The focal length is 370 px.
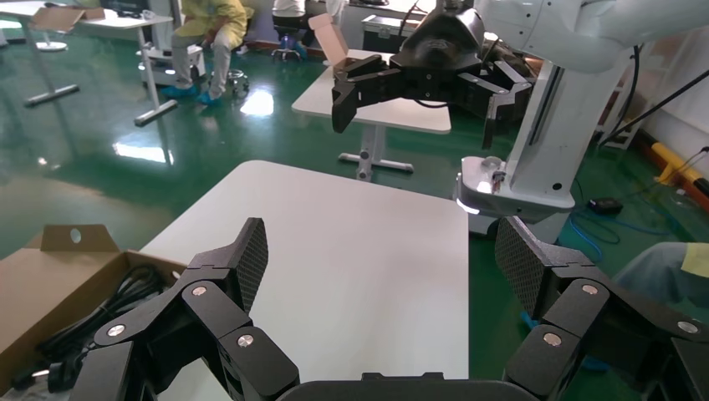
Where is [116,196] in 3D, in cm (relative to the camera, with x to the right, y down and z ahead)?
(-146.7, -5.1, 221.7)

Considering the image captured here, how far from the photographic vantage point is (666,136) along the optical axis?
131.63 inches

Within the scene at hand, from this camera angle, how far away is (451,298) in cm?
65.3

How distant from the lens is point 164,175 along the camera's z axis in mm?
2450

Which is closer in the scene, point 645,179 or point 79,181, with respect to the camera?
point 79,181

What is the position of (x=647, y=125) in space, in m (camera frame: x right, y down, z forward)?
(2.943, -0.800, 3.631)

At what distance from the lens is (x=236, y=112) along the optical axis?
11.598 ft

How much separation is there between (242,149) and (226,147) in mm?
128

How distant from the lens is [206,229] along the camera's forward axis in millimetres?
770

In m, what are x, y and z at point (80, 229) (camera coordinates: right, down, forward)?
(-0.450, 0.040, 0.591)

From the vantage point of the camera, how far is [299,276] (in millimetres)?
671

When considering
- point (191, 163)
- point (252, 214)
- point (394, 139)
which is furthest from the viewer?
point (394, 139)

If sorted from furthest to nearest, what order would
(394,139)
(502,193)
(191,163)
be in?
(394,139) → (191,163) → (502,193)

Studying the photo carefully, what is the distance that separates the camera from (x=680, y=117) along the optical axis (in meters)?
3.23

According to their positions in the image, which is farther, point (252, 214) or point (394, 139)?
point (394, 139)

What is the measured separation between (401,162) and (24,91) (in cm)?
374.9

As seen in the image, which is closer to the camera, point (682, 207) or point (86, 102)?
point (682, 207)

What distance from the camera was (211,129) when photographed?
315.6cm

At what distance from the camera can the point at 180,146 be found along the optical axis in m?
2.82

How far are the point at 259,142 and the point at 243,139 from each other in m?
0.14

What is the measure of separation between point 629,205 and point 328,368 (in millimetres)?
3095

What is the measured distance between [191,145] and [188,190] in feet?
2.23

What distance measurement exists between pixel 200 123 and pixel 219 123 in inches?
6.47
